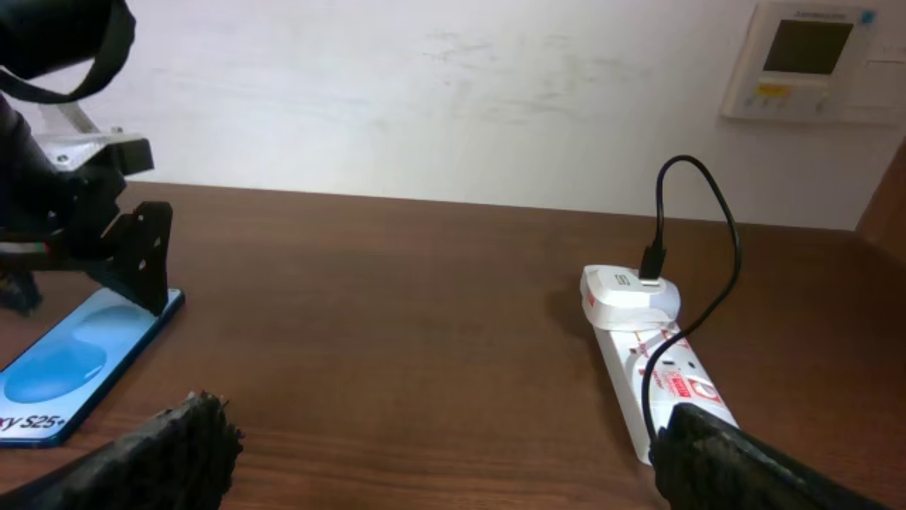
depth to the white adapter at pixel (630,306) (centimeters): 34.7
the phone horizontal side vs hand: left
gripper advance to level with the phone (centimeters): 16.4
left or right the white adapter at pixel (630,306): right
